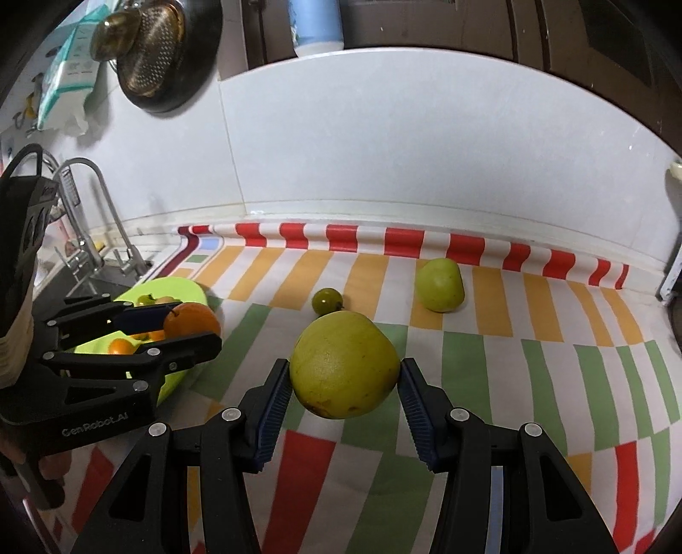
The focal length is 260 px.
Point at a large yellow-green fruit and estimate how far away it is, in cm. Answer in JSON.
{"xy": [345, 370], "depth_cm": 9.9}
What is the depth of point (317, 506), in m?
0.123
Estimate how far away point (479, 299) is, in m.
0.248
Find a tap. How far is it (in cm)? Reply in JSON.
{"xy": [133, 256], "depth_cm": 35.3}
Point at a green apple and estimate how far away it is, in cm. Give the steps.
Position in the image: (440, 285)
Edge pixels: (434, 258), (443, 313)
Size in the image = √((443 − 434)² + (313 − 258)²) = 56 px
Real size ≈ 5.0 cm
Depth = focal length × real size / size in the image = 260 × 5.0 / 56 = 23.2 cm
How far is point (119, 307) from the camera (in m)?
0.125
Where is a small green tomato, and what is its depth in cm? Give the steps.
Position in the image: (326, 300)
Edge pixels: (312, 305), (342, 296)
Size in the image = √((342 − 312)² + (305 − 296)²) = 31 px
Real size ≈ 2.9 cm
Depth = focal length × real size / size in the image = 260 × 2.9 / 31 = 24.3 cm
